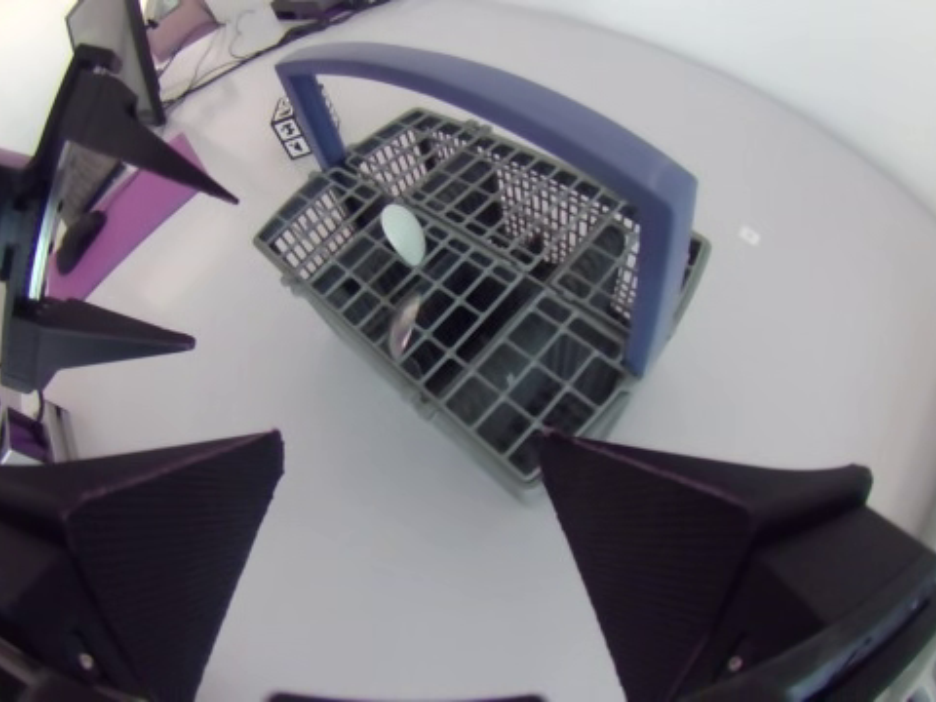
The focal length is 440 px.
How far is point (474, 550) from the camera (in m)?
0.251
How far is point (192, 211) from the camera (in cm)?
51.4
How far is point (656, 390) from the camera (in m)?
0.267
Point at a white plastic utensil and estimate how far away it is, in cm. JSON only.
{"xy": [402, 227], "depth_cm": 19.9}
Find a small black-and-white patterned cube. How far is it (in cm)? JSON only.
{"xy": [285, 125], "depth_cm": 45.8}
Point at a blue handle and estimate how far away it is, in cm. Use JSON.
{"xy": [509, 100], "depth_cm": 11.2}
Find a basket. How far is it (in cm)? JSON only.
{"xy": [509, 369], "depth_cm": 17.8}
